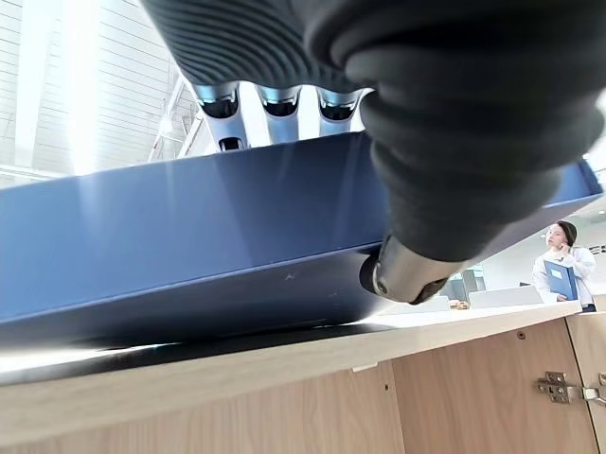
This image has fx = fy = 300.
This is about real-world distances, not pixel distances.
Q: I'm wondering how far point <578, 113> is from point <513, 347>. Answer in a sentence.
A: They're about 50.1 cm apart.
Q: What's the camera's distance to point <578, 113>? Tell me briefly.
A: 4.8 cm.
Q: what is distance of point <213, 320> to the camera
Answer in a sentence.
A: The camera is 14.0 cm from point <213, 320>.
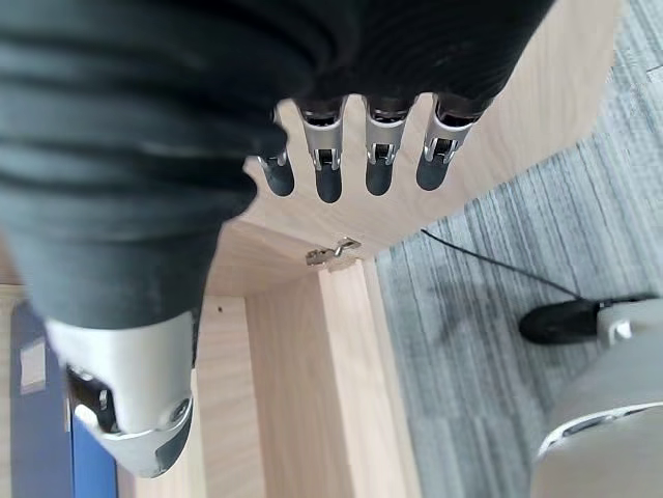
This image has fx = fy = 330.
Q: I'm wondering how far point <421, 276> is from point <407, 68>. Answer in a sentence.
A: They're about 54.7 cm apart.
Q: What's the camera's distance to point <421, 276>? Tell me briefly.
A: 58.3 cm.
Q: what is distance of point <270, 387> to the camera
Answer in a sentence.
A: The camera is 59.9 cm from point <270, 387>.
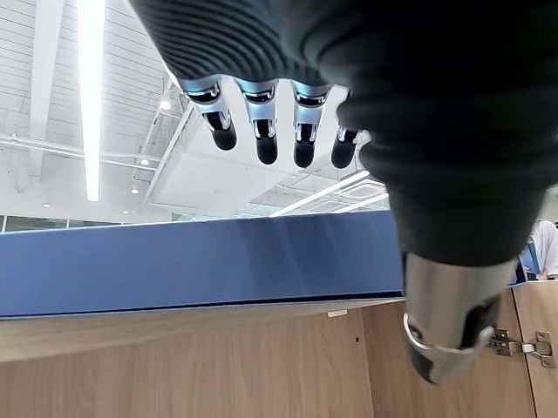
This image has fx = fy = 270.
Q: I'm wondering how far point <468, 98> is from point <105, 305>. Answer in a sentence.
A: They're about 12.2 cm apart.
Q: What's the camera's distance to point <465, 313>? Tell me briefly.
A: 6.3 cm.
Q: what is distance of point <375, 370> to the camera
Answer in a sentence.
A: The camera is 59.9 cm from point <375, 370>.
